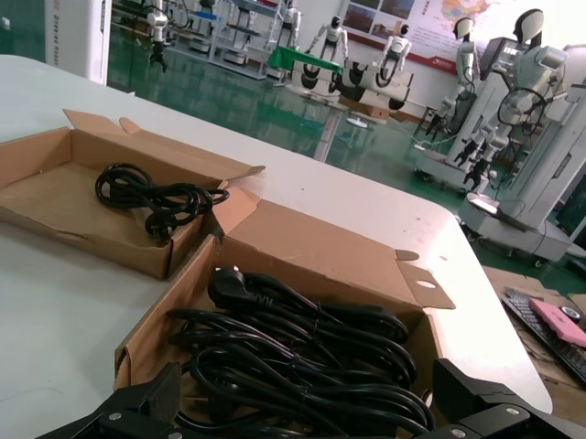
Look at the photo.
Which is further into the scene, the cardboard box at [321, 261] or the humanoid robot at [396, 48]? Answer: the humanoid robot
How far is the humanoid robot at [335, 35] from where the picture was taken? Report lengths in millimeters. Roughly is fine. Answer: 4054 millimeters
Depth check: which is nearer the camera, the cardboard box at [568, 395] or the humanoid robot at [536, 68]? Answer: the cardboard box
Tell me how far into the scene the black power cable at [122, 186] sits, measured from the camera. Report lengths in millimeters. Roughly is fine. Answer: 443 millimeters
